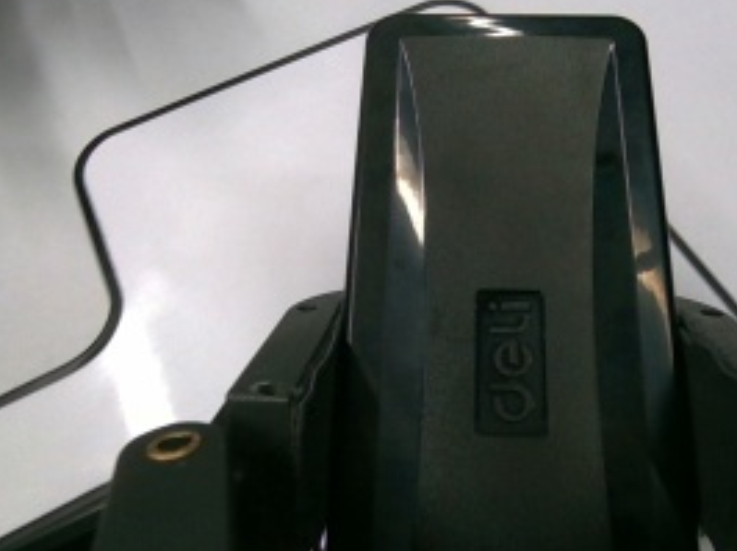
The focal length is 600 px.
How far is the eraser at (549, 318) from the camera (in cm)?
7.6
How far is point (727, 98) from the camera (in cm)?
21.6
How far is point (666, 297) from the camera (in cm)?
7.7
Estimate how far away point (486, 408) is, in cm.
7.2
